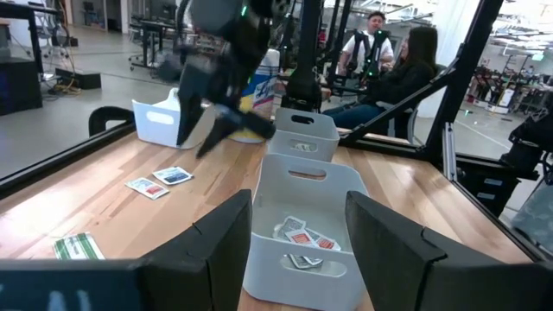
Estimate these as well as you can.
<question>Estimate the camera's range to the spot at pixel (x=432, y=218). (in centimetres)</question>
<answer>About 48.8 cm</answer>
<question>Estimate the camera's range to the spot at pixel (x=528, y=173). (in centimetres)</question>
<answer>About 75.3 cm</answer>
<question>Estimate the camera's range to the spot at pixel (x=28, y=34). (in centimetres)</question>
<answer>About 313.5 cm</answer>
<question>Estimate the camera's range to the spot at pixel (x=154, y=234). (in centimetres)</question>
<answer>About 34.8 cm</answer>
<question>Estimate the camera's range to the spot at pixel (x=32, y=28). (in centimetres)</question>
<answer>About 315.5 cm</answer>
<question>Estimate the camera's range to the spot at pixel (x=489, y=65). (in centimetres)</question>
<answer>About 401.0 cm</answer>
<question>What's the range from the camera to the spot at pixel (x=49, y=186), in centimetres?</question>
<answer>About 41.1 cm</answer>
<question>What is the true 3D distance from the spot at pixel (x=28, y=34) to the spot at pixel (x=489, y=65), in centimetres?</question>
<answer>About 594.8 cm</answer>
